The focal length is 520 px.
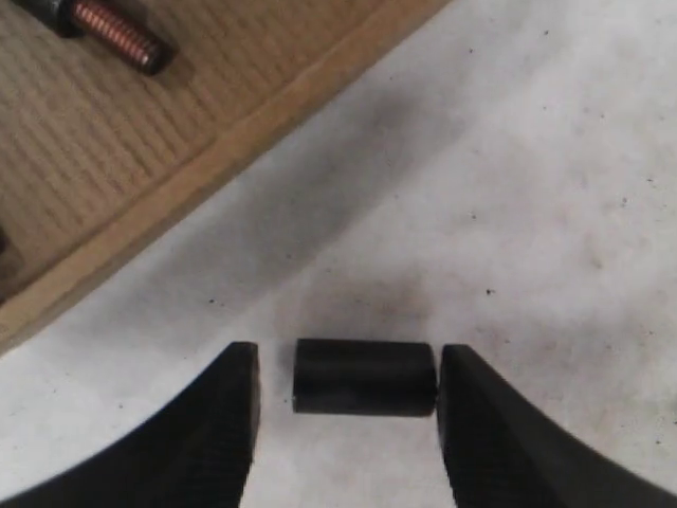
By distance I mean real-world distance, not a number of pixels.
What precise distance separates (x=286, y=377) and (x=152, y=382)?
3.6 centimetres

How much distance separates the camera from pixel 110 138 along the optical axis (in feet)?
0.454

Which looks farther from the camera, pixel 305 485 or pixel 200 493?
pixel 305 485

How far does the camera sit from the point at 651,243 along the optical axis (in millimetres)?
147

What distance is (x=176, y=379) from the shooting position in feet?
0.468

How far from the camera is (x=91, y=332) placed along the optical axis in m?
0.141

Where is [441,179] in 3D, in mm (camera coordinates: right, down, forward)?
(28, -14, 143)

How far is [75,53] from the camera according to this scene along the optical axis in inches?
5.38

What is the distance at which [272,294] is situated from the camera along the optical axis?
0.143 meters

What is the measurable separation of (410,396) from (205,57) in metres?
0.102

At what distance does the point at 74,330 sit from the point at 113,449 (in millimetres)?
79

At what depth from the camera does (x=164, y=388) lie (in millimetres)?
143

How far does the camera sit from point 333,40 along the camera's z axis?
14.0 centimetres

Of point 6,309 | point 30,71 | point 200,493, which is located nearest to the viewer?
point 200,493

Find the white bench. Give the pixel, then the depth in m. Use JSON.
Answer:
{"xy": [530, 159], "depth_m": 0.144}

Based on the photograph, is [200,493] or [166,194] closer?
[200,493]

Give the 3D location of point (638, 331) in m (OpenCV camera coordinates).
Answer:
(0.084, 0.028, 0.148)

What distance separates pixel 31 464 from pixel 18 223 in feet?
0.213
